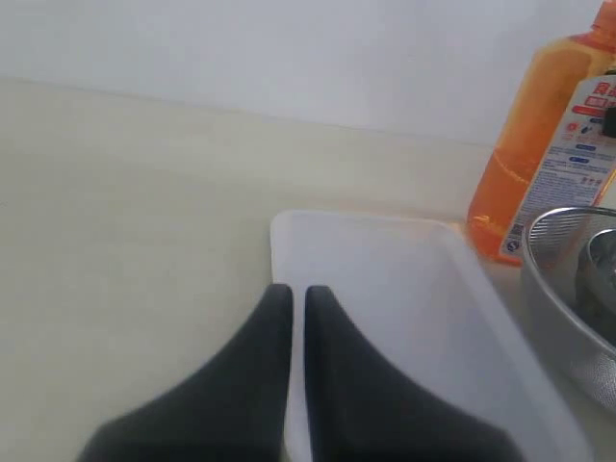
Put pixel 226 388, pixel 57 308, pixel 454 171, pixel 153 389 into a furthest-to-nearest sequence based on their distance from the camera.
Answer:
1. pixel 454 171
2. pixel 57 308
3. pixel 153 389
4. pixel 226 388

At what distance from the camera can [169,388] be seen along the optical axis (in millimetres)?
294

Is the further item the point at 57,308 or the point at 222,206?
the point at 222,206

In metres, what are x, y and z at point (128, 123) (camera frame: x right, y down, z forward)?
(-0.220, -0.107, 0.592)

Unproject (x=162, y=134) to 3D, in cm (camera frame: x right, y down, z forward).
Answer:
(-17.5, -9.2, 58.1)

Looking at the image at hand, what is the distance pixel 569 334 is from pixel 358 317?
141mm

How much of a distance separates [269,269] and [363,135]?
33.0 cm

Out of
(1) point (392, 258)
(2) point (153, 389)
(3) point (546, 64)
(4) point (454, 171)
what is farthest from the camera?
(4) point (454, 171)

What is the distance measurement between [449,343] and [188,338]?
0.192 metres

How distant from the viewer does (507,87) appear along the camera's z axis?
0.649 metres

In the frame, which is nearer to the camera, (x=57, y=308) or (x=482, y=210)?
(x=57, y=308)

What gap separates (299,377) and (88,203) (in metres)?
0.385

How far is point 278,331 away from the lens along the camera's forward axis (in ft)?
0.297

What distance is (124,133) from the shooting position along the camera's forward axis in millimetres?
569

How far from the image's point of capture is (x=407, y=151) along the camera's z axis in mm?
645

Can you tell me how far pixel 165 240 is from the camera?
0.412 meters

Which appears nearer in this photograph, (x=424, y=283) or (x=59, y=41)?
(x=424, y=283)

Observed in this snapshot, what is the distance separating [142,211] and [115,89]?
0.976ft

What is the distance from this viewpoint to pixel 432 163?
627 mm

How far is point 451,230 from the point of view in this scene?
19.01 inches

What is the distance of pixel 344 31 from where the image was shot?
60.9 cm

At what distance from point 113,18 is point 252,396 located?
0.649 metres

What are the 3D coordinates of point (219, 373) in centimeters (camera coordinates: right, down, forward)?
(-1.3, 2.6, 7.4)
